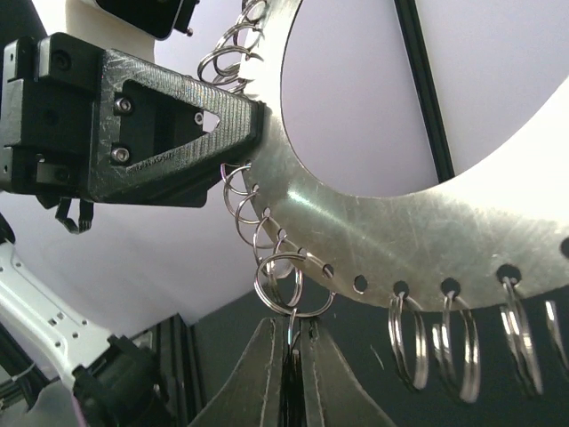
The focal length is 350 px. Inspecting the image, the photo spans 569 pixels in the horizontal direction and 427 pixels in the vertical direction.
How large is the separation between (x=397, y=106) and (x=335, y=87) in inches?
6.56

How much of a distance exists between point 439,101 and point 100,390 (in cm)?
89.6

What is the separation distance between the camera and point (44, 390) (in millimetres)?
580

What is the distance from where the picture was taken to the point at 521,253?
82mm

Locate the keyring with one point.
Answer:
(420, 342)

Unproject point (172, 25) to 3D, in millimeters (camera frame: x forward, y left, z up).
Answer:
(183, 58, 101)

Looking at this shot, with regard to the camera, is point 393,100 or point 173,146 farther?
point 393,100

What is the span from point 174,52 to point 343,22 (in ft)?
1.160

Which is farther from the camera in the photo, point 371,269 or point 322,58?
point 322,58

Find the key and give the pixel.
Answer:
(292, 327)

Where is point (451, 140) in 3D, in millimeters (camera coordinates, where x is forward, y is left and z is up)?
(830, -409, 176)

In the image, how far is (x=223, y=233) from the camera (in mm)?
746

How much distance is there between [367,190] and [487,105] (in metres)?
0.300

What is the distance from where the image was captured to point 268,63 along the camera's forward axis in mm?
129

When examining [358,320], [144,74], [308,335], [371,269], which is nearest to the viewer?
[308,335]

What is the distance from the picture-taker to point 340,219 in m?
0.113

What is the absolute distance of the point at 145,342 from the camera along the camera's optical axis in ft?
0.248

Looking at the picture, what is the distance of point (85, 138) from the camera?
0.508ft

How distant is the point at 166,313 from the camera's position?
29.37 inches
